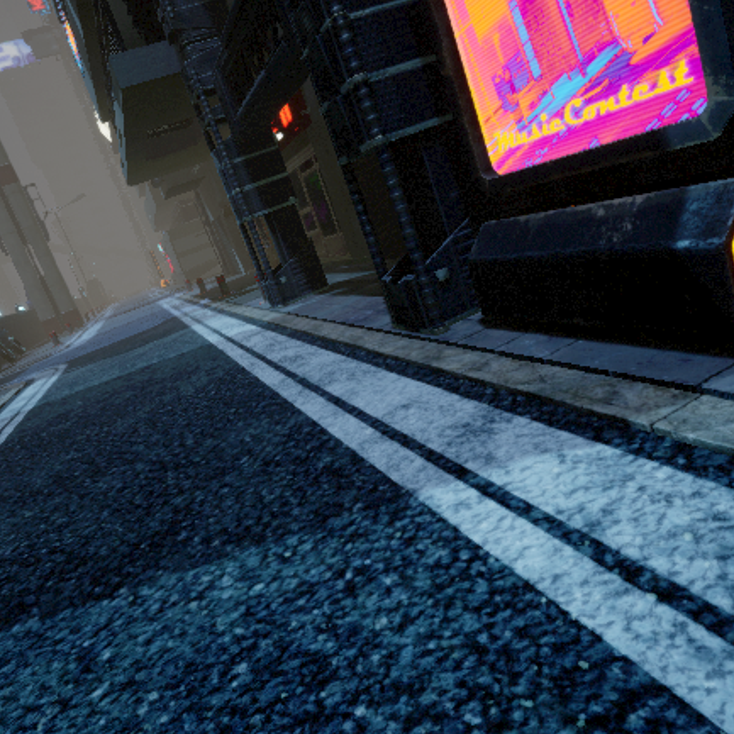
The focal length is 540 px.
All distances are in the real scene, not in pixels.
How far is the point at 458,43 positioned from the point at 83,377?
807cm

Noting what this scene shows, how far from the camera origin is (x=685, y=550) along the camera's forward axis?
160 cm

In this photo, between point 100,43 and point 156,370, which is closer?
point 156,370

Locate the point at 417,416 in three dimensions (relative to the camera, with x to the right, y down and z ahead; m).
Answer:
(0.25, 0.25, 2.96)

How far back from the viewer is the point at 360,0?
3571 millimetres

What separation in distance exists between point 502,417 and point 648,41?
11.0ft

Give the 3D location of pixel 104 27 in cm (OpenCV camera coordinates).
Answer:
(-468, -603, 877)

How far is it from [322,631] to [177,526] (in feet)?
4.03

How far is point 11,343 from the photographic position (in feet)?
67.0

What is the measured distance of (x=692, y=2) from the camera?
6.90 feet

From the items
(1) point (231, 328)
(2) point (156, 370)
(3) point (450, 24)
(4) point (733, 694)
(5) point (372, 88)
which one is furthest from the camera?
(1) point (231, 328)

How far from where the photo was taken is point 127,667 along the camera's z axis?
1787mm

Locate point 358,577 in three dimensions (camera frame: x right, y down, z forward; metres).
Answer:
(-0.04, 0.70, 1.88)

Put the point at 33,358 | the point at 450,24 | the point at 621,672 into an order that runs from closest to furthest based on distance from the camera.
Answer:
the point at 621,672 → the point at 450,24 → the point at 33,358

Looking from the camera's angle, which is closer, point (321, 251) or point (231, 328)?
point (231, 328)

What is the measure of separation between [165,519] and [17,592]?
0.74 meters

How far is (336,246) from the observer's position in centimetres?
1211

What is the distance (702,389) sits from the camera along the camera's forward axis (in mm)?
2264

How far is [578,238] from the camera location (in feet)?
9.43

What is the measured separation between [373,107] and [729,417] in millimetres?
2764

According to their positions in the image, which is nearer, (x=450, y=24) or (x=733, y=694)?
(x=733, y=694)

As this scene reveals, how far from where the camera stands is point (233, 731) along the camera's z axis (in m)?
1.45

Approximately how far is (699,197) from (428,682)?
2.12m
